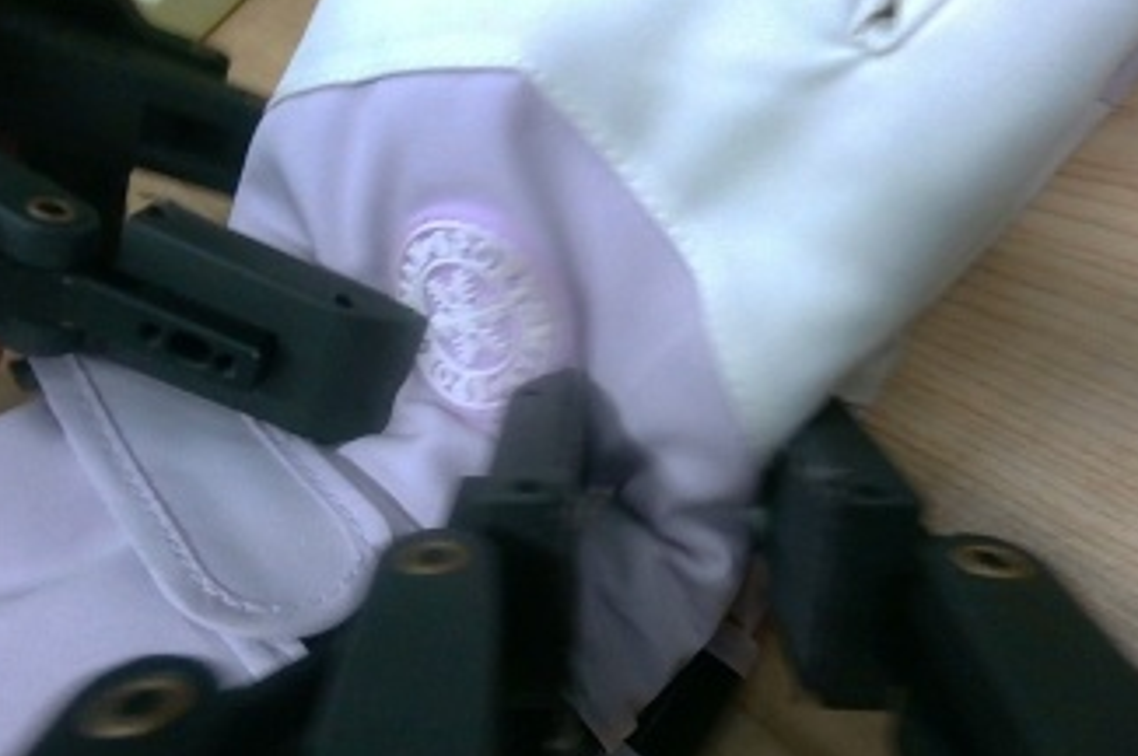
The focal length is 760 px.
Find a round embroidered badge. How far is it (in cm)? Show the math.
Pixel: (463, 274)
Edges: (429, 324), (540, 294)
Span in pixels = √((540 - 429)² + (324 - 294)²) = 115 px
True span ≈ 1.5 cm
Distance from the camera = focal length · true span / span in pixels = 760 · 1.5 / 115 = 9.9 cm
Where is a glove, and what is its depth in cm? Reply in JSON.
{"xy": [670, 183], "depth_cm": 8.8}
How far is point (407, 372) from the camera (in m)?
0.100
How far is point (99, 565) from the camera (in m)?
0.097
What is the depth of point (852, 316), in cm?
8.5
